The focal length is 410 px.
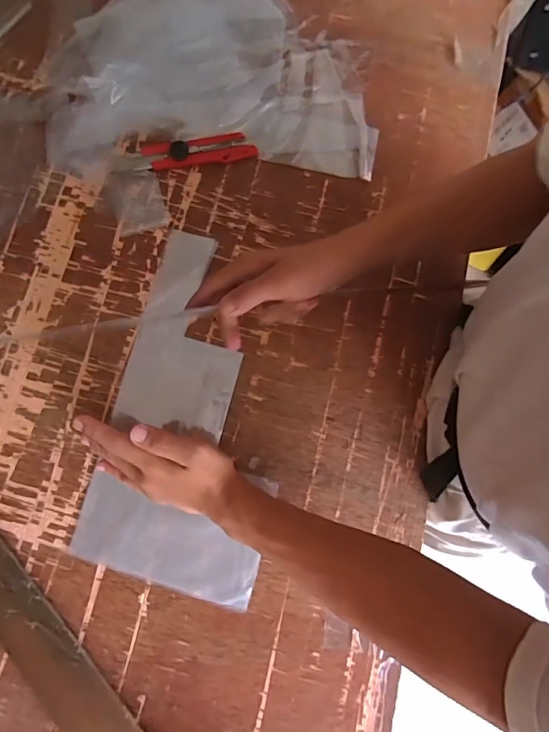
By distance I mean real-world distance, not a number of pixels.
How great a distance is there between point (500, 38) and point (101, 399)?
2.195 ft

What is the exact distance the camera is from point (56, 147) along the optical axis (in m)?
0.460

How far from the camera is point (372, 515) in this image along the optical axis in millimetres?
442

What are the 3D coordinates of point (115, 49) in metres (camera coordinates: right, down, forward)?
(-0.196, -0.389, 0.464)

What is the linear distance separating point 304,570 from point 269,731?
19.3 centimetres

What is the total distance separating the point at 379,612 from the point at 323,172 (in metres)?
0.439

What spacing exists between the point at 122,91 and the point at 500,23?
495 mm

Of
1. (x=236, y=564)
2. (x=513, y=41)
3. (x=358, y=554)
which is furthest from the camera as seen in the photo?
(x=513, y=41)

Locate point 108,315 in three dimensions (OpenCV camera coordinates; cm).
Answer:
(-18.7, -5.8, 44.4)

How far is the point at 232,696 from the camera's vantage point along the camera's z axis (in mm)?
410

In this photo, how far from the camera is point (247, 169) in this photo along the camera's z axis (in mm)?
474

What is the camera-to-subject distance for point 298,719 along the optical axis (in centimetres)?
41.6

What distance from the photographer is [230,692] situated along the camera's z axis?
0.410 m

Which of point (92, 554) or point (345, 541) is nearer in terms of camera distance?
point (345, 541)

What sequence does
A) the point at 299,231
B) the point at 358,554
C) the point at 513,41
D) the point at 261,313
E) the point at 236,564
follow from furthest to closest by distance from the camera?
the point at 513,41, the point at 299,231, the point at 236,564, the point at 261,313, the point at 358,554

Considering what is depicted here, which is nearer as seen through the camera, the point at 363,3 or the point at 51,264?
the point at 51,264

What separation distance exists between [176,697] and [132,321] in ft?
1.209

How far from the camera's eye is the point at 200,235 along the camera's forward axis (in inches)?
18.22

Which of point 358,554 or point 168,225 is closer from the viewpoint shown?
point 358,554

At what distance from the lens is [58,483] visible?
0.421 meters

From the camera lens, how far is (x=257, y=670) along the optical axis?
41.8cm

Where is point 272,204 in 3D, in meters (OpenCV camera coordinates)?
(-0.005, -0.192, 0.475)

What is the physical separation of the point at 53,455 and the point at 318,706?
0.352 metres
